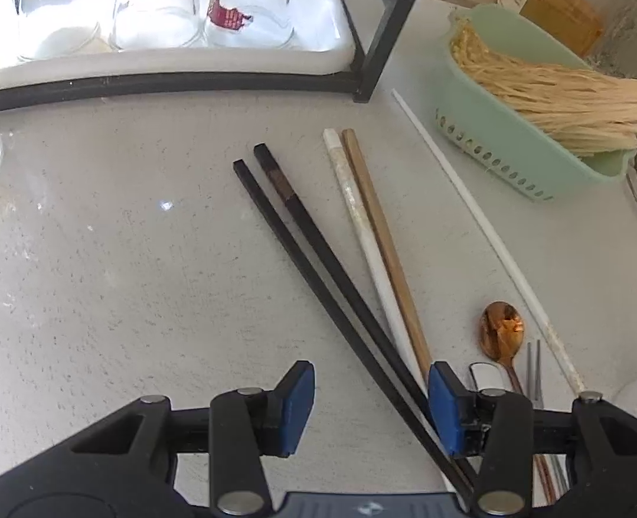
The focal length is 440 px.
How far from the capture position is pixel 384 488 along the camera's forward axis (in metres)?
0.18

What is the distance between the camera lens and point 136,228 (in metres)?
0.20

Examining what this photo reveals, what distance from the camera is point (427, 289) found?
0.745ft

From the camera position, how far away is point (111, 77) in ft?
0.74

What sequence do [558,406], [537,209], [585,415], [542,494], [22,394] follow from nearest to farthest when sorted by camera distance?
[585,415] < [22,394] < [542,494] < [558,406] < [537,209]

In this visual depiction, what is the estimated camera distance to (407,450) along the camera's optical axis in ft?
0.61

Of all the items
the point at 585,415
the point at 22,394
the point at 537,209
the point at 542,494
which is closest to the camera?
the point at 585,415

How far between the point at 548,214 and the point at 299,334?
0.19 m

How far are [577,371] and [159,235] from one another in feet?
0.80

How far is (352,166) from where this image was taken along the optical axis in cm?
24.9

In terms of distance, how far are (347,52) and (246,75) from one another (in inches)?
2.61

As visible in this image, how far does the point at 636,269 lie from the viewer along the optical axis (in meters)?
0.28

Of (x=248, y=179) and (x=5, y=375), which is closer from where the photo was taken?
(x=5, y=375)

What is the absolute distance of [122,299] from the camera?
0.19m

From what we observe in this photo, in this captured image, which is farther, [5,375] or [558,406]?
[558,406]

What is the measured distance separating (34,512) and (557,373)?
0.824ft

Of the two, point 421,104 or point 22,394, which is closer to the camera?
point 22,394

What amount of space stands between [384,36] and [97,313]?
212 mm

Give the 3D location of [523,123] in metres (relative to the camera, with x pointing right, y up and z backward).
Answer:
(0.108, 0.074, -0.211)

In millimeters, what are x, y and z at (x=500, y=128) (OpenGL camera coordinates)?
(101, 75, -227)

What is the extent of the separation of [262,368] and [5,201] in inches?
6.54

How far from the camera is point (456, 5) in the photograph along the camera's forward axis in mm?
388

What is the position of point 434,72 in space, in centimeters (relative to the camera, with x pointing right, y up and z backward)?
(8.7, 14.6, -31.6)
